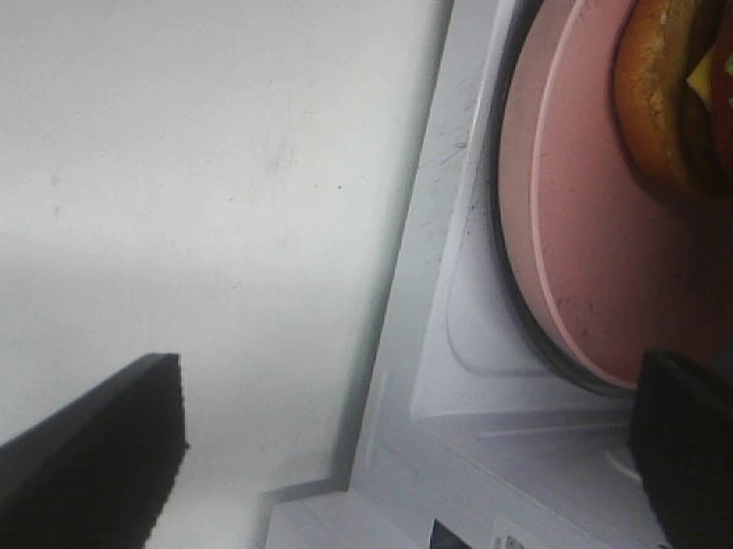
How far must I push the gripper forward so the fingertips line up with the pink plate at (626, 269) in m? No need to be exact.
0.18

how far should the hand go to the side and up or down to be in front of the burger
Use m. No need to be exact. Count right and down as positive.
(0.12, -0.04)

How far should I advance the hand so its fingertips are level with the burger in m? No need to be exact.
0.14

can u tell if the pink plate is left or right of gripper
right

